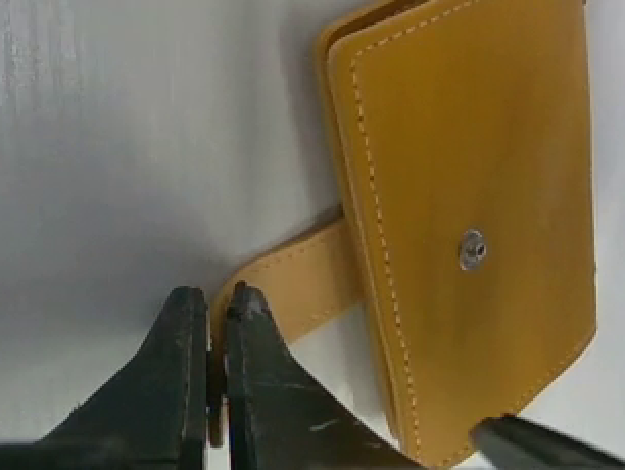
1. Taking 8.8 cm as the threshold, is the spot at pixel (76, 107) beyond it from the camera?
Yes.
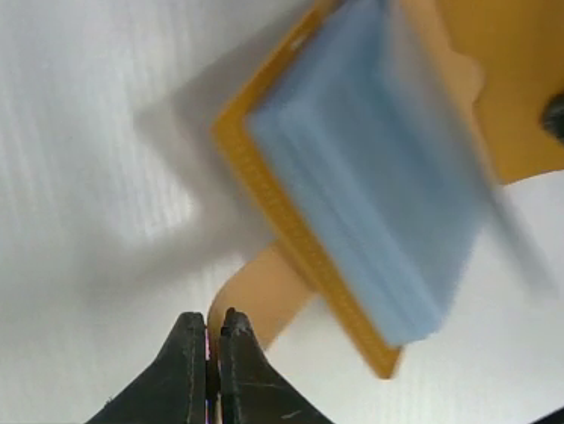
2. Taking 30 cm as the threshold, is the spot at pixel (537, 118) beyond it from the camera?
No.
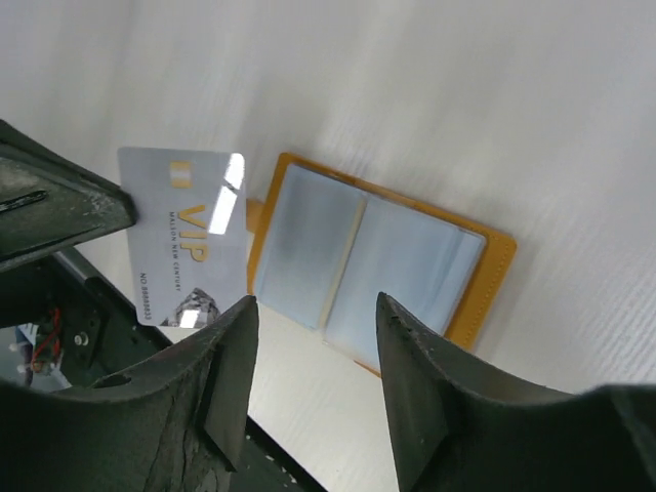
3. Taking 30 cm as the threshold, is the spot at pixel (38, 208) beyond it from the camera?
No.
